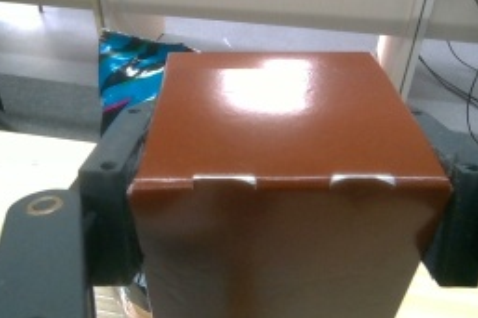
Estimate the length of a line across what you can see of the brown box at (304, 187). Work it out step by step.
True size ≈ 5.5 cm
Endpoints: (131, 187), (449, 187)
Apparent size = 449 − 131 = 318 px
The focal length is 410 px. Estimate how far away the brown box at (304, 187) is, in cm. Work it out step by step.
Depth = focal length × true size / apparent size = 410 × 5.5 / 318 = 7.1 cm
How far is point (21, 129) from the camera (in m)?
1.509
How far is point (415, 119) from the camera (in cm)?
8.3
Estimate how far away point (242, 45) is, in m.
2.102
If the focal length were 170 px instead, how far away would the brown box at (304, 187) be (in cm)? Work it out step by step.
Depth = focal length × true size / apparent size = 170 × 5.5 / 318 = 2.9 cm
